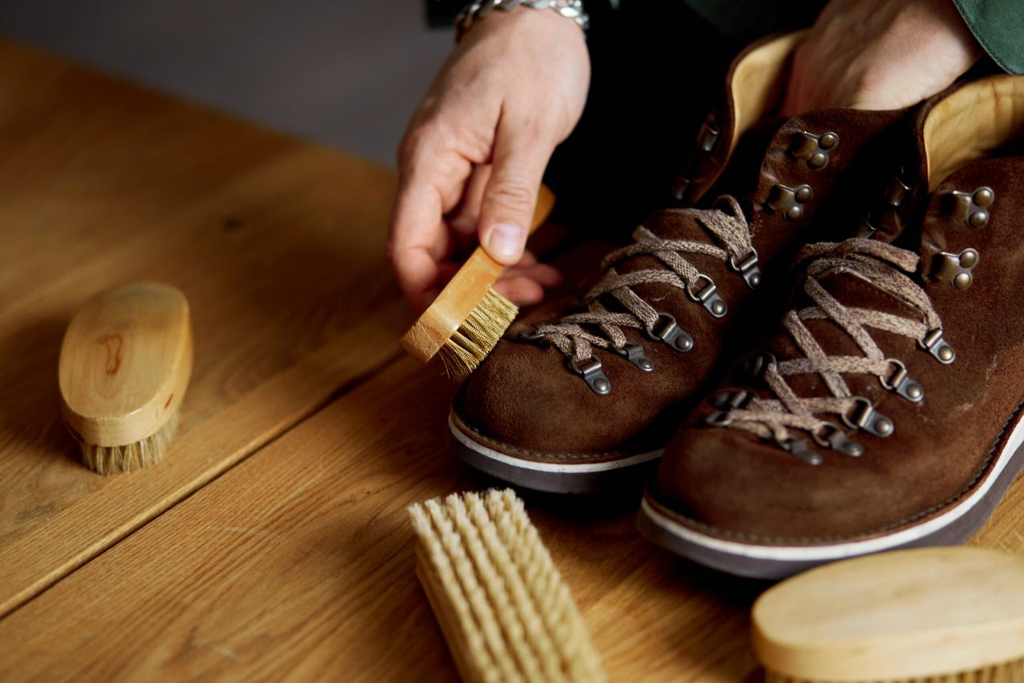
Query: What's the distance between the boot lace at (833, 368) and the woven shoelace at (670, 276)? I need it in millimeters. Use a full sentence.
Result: The direct distance between the boot lace at (833, 368) and the woven shoelace at (670, 276) works out to 96 mm.
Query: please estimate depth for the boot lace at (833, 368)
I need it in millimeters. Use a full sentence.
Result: The boot lace at (833, 368) sits 646 mm from the camera.
